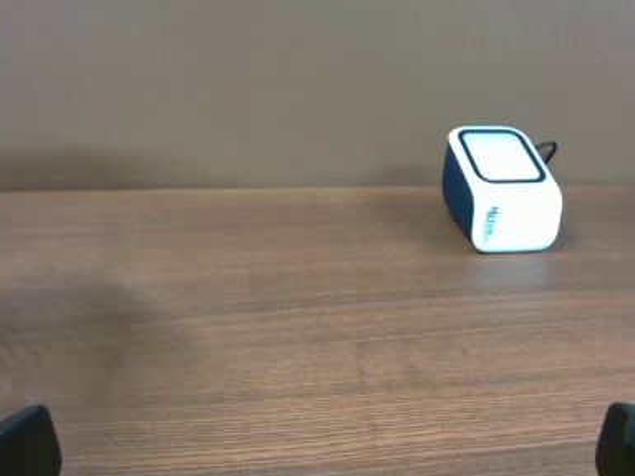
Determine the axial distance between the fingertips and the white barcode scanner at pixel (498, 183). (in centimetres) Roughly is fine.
Approximately 41 cm.
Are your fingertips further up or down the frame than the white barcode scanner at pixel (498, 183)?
Down.
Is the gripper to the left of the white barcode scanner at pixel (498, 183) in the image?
Yes.
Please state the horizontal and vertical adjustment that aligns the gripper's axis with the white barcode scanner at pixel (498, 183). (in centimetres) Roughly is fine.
16 cm right, then 10 cm down.
